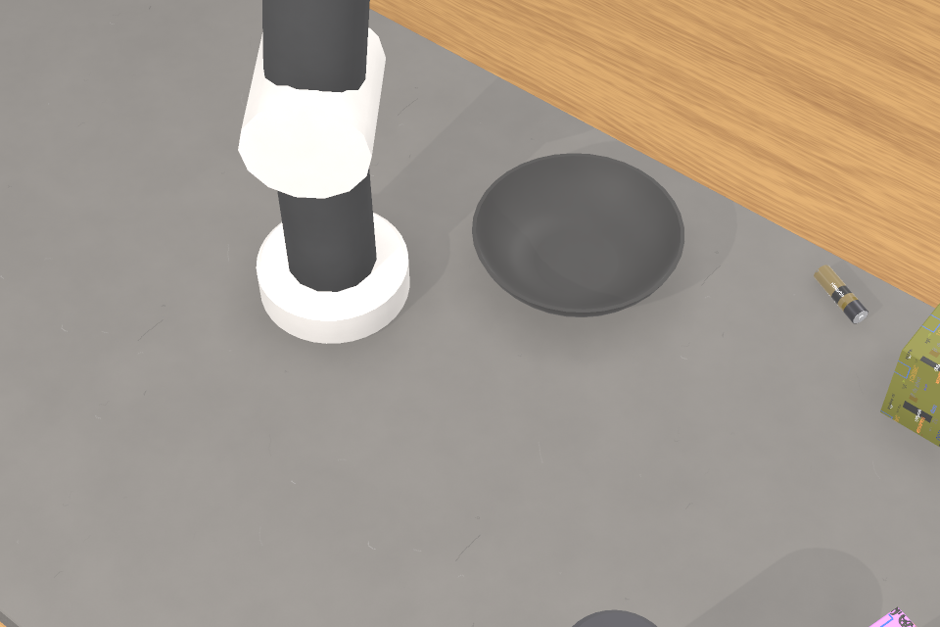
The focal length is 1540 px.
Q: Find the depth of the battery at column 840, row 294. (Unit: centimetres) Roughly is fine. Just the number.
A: 115
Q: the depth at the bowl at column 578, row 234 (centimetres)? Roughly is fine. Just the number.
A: 120
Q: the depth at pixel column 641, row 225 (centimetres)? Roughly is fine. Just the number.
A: 119
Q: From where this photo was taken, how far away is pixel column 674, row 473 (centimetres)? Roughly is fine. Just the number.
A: 107
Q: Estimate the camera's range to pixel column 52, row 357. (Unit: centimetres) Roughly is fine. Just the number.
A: 113
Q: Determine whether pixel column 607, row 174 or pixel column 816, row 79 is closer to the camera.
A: pixel column 607, row 174
